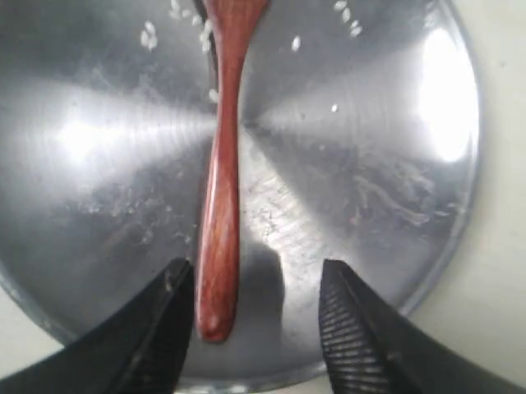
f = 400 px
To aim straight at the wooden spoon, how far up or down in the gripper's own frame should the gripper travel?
7.6 cm up
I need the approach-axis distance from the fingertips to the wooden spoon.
~7.2 cm
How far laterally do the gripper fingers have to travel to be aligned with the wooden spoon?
0.9 cm to the left
